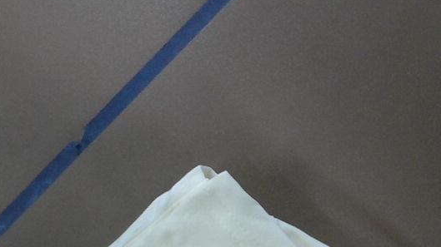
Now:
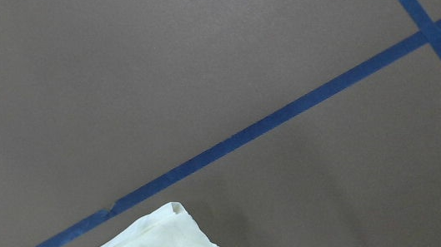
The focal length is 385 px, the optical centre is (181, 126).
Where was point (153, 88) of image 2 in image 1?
out of view
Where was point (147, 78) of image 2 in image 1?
out of view
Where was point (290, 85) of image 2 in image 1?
out of view
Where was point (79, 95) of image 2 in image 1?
[8, 18]
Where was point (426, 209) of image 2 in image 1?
out of view
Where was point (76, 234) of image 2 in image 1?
[44, 185]
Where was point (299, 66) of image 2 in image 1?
out of view
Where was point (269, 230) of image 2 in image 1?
[288, 95]
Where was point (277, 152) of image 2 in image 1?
[268, 0]
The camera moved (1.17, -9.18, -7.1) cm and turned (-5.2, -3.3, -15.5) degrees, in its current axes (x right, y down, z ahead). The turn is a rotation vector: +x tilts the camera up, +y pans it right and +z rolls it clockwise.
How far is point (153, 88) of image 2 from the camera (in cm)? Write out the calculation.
In image 1: out of view, so can't triangulate
Estimated depth ~ 30.3 cm
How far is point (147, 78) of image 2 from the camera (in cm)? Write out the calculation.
In image 1: out of view, so can't triangulate
Estimated depth ~ 30.5 cm
